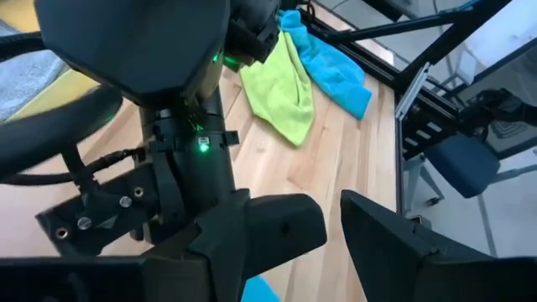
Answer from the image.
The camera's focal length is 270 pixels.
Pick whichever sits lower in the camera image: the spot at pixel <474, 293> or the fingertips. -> The spot at pixel <474, 293>
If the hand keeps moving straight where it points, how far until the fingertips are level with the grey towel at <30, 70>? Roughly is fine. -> ~25 centimeters
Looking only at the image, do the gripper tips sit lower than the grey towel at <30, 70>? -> Yes
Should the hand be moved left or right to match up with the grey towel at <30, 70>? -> Left
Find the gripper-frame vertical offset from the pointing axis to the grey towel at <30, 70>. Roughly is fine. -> Up by 4 centimeters
